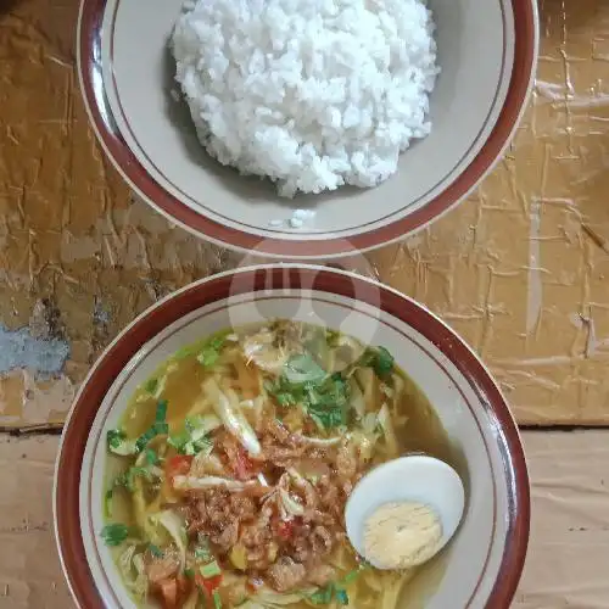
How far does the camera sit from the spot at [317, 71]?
approx. 0.501 metres
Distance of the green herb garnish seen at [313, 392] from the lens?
approx. 0.522 metres
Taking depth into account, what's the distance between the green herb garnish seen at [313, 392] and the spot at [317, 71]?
approx. 0.135 metres
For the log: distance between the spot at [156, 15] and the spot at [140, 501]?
approx. 0.203 metres
